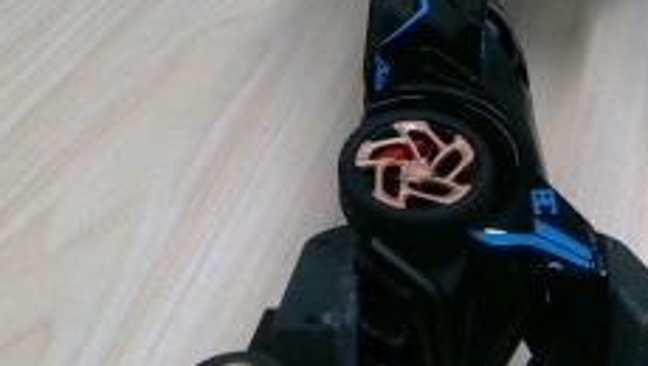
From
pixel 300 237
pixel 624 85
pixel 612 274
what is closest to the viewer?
pixel 612 274

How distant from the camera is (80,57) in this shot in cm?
22.4

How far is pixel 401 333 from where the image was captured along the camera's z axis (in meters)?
0.085

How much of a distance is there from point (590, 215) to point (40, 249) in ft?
0.478

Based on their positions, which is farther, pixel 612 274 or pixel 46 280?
pixel 46 280

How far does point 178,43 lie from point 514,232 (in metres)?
0.171

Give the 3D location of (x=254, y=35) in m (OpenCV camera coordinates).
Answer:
(-0.023, -0.051, 0.223)

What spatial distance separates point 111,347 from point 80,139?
7.5cm

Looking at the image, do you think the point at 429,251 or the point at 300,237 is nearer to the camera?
the point at 429,251

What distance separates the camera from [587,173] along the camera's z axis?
0.538ft

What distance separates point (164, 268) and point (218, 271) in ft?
0.046

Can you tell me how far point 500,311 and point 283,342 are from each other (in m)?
0.031

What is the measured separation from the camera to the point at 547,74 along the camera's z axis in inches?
7.56

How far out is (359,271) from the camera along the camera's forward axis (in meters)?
0.086

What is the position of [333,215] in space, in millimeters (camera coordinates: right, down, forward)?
(3, 9, 166)

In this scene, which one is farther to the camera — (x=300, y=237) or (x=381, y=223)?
(x=300, y=237)

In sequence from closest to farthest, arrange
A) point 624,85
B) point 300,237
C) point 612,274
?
point 612,274 < point 300,237 < point 624,85

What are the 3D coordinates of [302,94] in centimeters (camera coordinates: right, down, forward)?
(-0.6, -2.8, 19.9)

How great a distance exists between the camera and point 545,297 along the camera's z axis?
0.080m

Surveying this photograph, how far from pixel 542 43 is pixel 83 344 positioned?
0.164 m

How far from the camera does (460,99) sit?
0.096 m

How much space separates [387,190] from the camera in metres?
0.087

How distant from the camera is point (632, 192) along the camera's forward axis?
157 mm
